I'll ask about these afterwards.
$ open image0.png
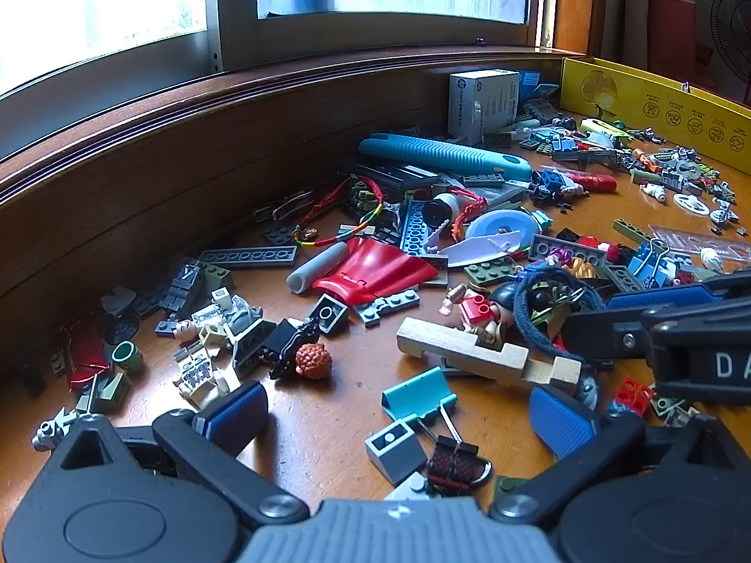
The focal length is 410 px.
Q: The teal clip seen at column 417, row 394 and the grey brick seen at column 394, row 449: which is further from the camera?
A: teal clip
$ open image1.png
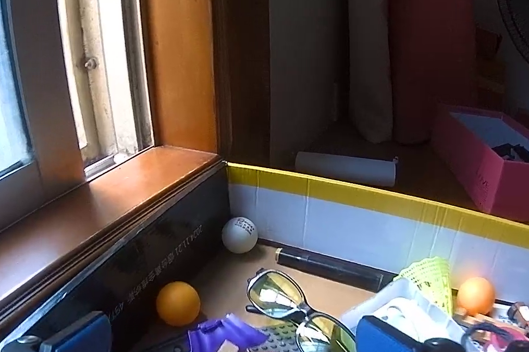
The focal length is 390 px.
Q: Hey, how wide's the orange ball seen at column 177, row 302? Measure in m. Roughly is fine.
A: 0.04
